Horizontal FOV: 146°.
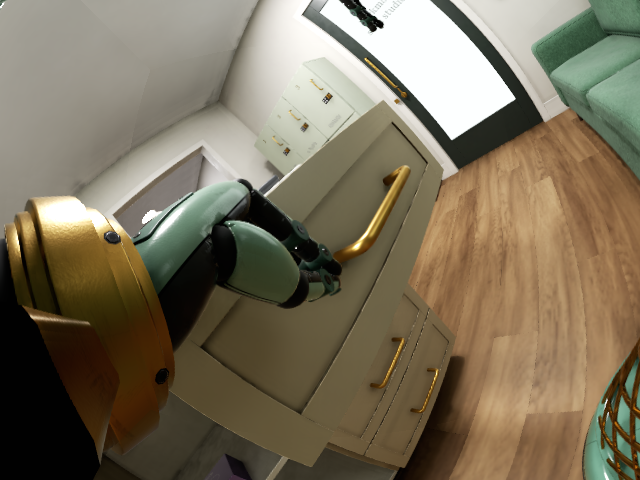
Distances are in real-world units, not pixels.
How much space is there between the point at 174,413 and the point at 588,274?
1625 mm

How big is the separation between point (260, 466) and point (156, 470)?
647 millimetres

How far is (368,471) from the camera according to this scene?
1.832ft

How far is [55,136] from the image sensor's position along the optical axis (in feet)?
3.335

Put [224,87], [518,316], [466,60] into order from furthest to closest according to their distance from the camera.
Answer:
[224,87] → [466,60] → [518,316]

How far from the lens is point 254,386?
6.37 inches

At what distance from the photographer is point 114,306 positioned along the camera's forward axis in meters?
0.030

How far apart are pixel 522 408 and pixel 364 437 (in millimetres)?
489

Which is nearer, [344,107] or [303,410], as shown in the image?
[303,410]

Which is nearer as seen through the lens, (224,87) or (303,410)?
(303,410)

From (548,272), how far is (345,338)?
99.4 centimetres

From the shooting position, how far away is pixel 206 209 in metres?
0.077

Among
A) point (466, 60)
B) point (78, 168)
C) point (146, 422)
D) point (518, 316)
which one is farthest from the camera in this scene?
point (78, 168)

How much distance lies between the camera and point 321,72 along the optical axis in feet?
5.726

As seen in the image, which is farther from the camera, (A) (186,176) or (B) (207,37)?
(A) (186,176)

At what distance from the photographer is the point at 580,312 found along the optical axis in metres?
0.474

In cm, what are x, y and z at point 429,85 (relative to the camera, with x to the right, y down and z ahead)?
(90.0, -127.0, 165.8)

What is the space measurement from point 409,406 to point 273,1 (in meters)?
3.041

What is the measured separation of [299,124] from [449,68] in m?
1.404

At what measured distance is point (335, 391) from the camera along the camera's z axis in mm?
189

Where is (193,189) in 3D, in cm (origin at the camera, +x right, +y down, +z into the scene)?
(-273.2, -109.0, 488.3)

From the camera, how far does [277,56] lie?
6.824 ft

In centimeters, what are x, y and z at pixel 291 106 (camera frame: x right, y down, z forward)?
(-25.5, -119.5, 202.3)
